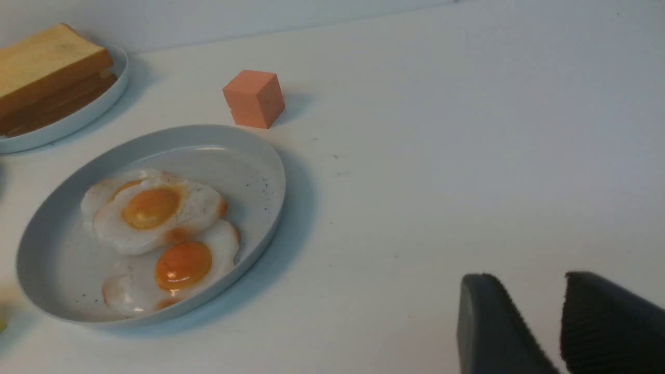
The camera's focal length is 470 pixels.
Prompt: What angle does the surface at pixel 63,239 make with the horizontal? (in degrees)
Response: 7 degrees

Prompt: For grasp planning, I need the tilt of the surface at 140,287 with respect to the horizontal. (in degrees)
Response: 3 degrees

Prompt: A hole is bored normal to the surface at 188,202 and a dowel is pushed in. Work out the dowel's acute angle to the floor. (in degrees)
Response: 80 degrees

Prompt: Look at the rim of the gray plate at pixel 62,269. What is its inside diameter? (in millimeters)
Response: 176 millimeters

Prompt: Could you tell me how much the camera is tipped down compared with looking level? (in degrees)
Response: 43 degrees

